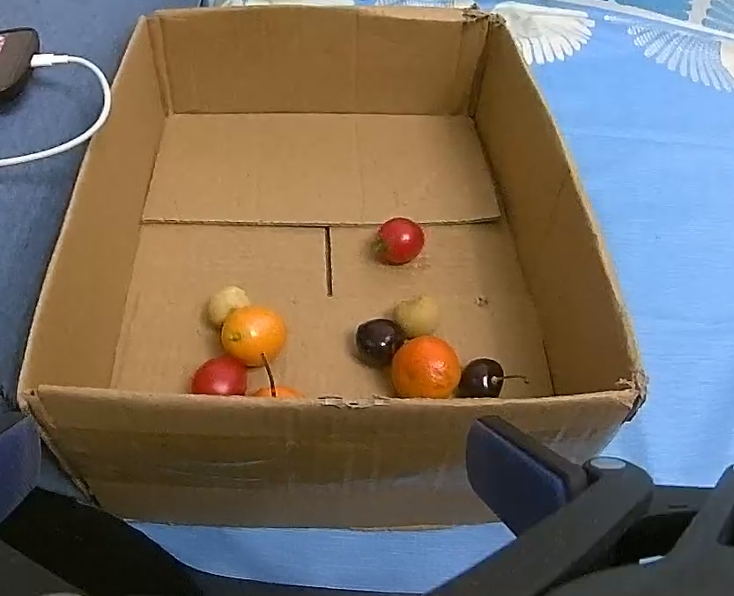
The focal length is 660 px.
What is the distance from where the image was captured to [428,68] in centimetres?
51.4

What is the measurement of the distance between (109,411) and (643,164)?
517 millimetres

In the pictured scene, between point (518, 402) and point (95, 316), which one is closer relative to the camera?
point (518, 402)

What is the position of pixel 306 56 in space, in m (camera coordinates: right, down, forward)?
(-0.045, -0.193, 0.500)

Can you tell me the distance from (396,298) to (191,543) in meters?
0.20

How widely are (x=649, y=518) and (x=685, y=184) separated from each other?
0.55 m

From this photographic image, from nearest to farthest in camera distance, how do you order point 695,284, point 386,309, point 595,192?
point 386,309 → point 695,284 → point 595,192

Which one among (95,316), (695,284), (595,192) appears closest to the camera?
(95,316)

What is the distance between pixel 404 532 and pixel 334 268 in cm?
18.2

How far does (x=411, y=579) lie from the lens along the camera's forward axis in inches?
13.68

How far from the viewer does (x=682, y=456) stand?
0.39 metres

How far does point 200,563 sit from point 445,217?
29.0cm

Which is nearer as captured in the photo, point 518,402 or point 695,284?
point 518,402

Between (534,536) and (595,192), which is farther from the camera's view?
(595,192)

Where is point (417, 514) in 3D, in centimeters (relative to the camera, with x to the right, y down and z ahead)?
(3.0, 11.8, 34.7)

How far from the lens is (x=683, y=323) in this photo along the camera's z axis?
1.512 feet

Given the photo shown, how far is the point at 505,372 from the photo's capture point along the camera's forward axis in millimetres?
397

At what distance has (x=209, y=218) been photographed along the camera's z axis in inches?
18.18

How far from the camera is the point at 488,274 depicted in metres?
0.45

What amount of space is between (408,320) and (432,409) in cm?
13.3

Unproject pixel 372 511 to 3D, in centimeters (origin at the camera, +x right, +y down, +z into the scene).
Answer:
(0.5, 11.5, 34.2)

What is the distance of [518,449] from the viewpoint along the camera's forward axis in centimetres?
12.0

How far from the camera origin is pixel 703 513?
0.273 feet
